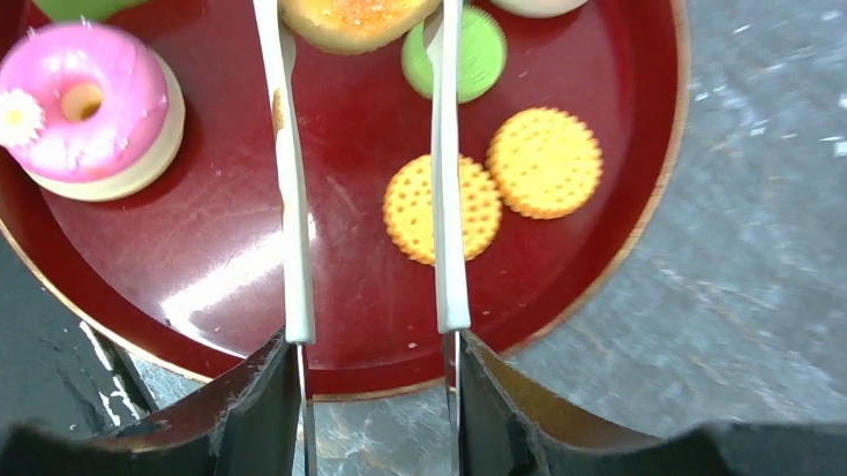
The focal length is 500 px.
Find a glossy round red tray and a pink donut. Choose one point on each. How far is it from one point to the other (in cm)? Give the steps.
Glossy round red tray: at (157, 259), depth ≈ 21.0 cm
Pink donut: at (85, 114), depth ≈ 20.3 cm
Difference in the image plane ≈ 6.5 cm
Depth difference = 21.0 - 20.3 = 0.7 cm
Distance = √(difference in the image plane² + depth difference²) = √(6.5² + 0.7²) = 6.5 cm
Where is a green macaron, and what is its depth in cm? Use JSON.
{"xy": [482, 37], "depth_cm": 22.1}
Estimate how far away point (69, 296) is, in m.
0.184
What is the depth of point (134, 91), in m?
0.186
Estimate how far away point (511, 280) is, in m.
0.216
